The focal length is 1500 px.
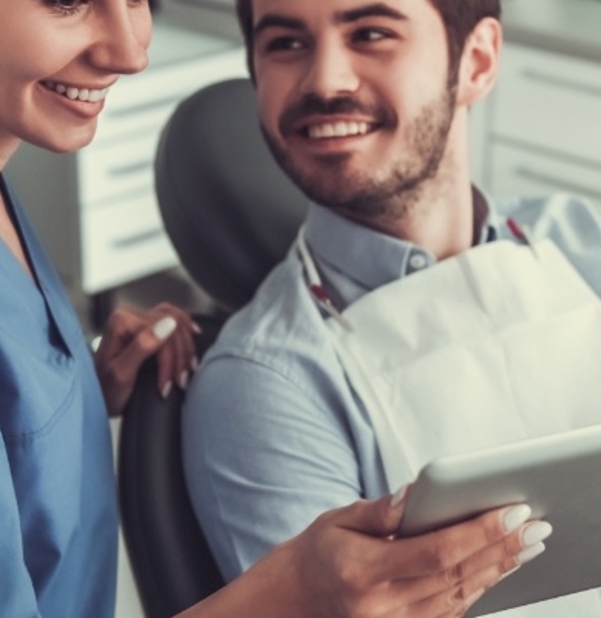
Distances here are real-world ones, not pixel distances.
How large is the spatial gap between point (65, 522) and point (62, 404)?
0.09 meters

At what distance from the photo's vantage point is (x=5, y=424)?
1.07 metres

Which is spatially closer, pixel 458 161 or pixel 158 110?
pixel 458 161

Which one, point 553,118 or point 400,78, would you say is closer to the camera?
point 400,78

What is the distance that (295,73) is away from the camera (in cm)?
144

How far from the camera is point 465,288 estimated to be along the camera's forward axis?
146 centimetres

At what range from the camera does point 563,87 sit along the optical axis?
3.05 meters

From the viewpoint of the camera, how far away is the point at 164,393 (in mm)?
1364

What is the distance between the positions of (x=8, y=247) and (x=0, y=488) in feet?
0.91

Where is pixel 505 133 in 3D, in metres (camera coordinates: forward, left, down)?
(3.20, -0.44, -0.37)

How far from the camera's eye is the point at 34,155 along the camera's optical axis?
11.0 feet

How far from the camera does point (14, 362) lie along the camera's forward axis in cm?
107

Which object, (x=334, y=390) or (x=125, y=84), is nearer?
(x=334, y=390)

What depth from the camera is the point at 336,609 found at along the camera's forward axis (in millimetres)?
926

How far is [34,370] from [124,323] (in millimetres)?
340

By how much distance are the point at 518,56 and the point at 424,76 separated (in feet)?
5.53

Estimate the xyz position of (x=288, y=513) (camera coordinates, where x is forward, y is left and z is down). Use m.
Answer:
(1.24, 0.01, 0.17)

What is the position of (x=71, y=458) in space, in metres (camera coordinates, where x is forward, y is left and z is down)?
(1.14, 0.17, 0.11)

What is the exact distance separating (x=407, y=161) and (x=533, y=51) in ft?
5.58

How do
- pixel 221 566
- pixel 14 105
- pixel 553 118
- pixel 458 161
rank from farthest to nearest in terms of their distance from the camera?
pixel 553 118
pixel 458 161
pixel 221 566
pixel 14 105

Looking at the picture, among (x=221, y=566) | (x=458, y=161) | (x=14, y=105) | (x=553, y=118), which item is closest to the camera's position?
(x=14, y=105)

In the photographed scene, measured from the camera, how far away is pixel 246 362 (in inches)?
52.2

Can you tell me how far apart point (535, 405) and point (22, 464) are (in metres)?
0.54
